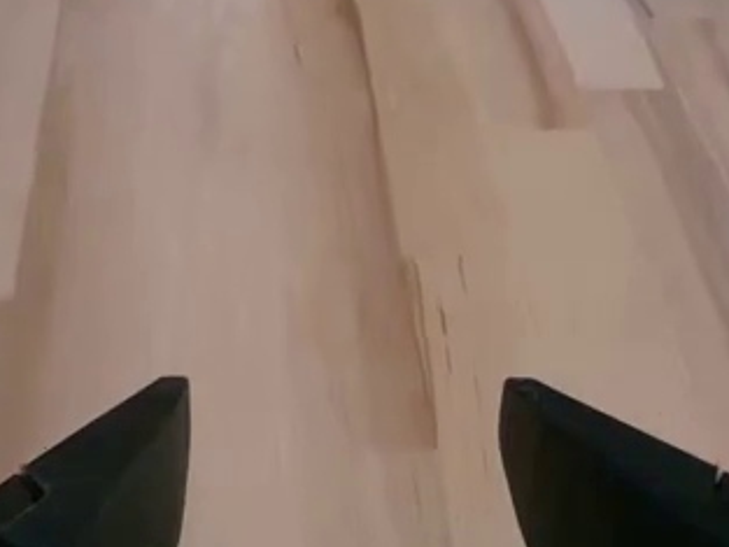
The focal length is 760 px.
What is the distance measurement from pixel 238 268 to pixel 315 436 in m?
0.068

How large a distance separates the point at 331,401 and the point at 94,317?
0.280 ft

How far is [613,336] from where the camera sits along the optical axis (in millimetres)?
274

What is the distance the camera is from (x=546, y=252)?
291mm

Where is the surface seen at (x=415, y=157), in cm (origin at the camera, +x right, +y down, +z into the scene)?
(2.0, -4.7, 31.0)

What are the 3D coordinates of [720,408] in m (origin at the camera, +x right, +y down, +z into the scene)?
(0.117, 0.045, 0.263)

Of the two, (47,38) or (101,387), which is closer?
(101,387)

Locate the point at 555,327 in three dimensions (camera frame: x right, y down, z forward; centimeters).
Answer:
(6.6, 1.9, 27.2)

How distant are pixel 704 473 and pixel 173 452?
0.058 m

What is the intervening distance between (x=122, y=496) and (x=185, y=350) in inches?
7.06

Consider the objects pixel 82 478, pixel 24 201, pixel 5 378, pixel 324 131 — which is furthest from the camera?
pixel 324 131

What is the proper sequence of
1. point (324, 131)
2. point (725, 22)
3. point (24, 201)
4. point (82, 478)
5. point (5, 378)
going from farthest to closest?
point (725, 22) → point (324, 131) → point (24, 201) → point (5, 378) → point (82, 478)

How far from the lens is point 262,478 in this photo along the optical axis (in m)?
0.226

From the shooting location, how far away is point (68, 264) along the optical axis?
0.259 m

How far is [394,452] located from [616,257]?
0.391 feet

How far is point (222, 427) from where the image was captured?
23.3 centimetres

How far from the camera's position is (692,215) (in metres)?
0.311

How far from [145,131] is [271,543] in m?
0.171

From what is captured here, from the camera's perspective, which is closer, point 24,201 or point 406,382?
point 406,382

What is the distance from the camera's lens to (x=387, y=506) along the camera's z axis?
227 mm

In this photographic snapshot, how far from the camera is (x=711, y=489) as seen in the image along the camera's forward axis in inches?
2.94

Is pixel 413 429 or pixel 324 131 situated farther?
pixel 324 131

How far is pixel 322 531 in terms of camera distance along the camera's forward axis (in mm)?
220
